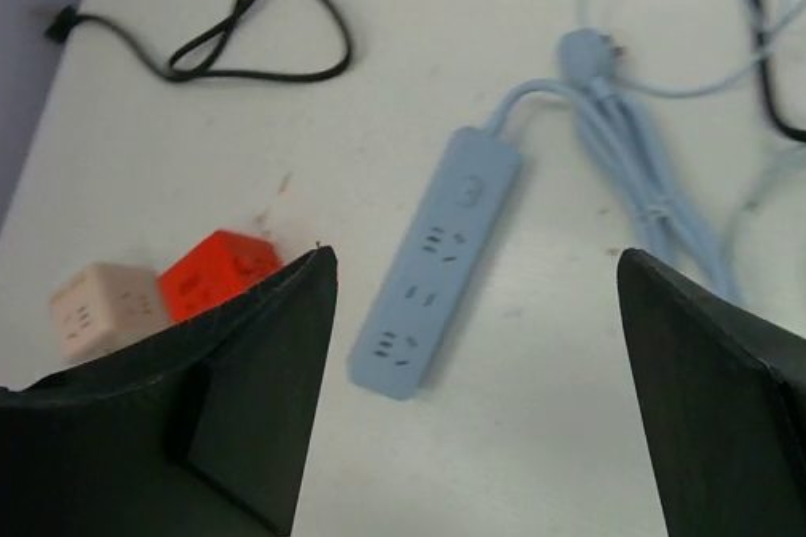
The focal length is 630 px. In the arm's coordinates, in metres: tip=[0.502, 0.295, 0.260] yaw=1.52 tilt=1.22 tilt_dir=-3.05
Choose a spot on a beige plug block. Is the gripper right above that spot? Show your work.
Beige plug block: at (109, 307)
Spot straight below the gripper: (637, 340)
Offset right in the image ≈ -0.356 m
Offset up in the image ≈ 0.028 m
Image right, in the arm's axes = (cos(yaw), sin(yaw)) = (cos(1.52), sin(1.52)) = (0.051, 0.999)
Image up, in the arm's axes = (-sin(yaw), cos(yaw)) = (-0.999, 0.051)
Move = offset right × image right + offset up × image up = -0.356 × (0.051, 0.999) + 0.028 × (-0.999, 0.051) = (-0.046, -0.354) m
New position = tip + move = (0.502, 0.295) + (-0.046, -0.354) = (0.456, -0.059) m
Length of the move = √((-0.046)² + (-0.354)²) = 0.357 m
Lined up (within 0.02 m)? 0.357 ≥ 0.02, so no
